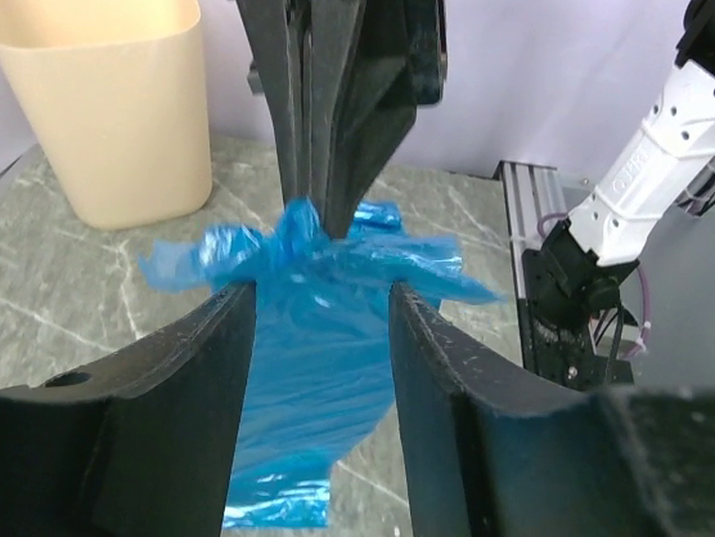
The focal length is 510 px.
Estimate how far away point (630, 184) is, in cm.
44.9
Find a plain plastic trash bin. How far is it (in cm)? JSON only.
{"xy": [121, 79], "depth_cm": 50.0}
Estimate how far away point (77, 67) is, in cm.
47.5
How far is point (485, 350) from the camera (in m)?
0.09
